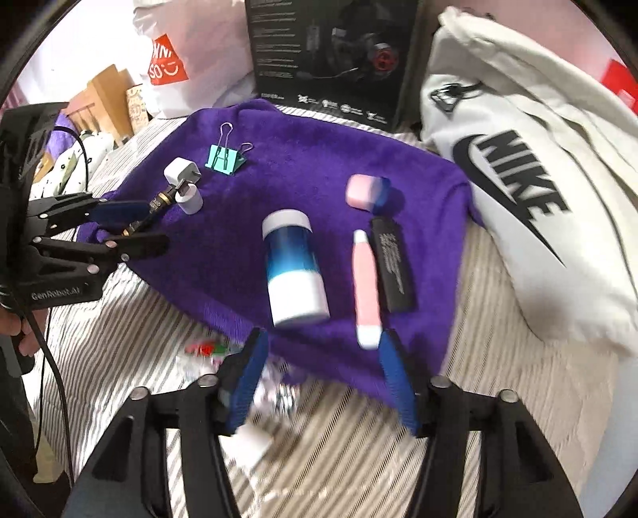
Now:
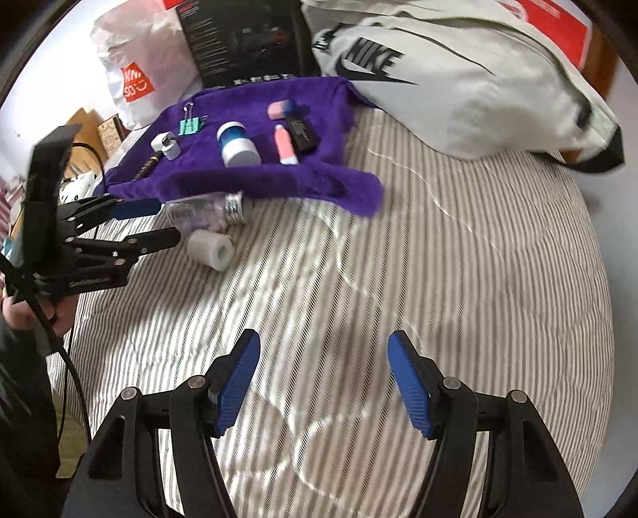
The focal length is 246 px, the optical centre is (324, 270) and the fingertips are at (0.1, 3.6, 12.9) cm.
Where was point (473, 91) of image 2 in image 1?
[611, 319]
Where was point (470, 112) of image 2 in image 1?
[592, 332]
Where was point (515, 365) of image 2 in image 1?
out of view
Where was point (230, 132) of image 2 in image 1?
[286, 238]
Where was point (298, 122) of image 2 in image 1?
[390, 241]
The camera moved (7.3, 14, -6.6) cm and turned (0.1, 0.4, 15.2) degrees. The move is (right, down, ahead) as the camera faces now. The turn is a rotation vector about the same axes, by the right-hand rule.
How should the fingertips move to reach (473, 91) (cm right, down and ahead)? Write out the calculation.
In image 1: (611, 319)
Lens distortion: too large to triangulate
Depth by eye ≈ 14.4 cm
Right of the camera ≈ 13.3 cm
Down from the camera ≈ -16.0 cm
Offset = (right, down, depth) − fingertips = (13.3, -16.0, 14.4) − (0.1, 3.6, 12.9) = (13.2, -19.6, 1.5) cm
Between the fingers? no
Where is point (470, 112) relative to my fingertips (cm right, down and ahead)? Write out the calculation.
In image 1: (592, 332)
Lens distortion: too large to triangulate
Depth by eye ≈ 16.4 cm
Right of the camera ≈ 13.7 cm
Down from the camera ≈ -14.8 cm
Offset = (right, down, depth) − fingertips = (13.7, -14.8, 16.4) − (0.1, 3.6, 12.9) = (13.6, -18.4, 3.5) cm
Between the fingers? no
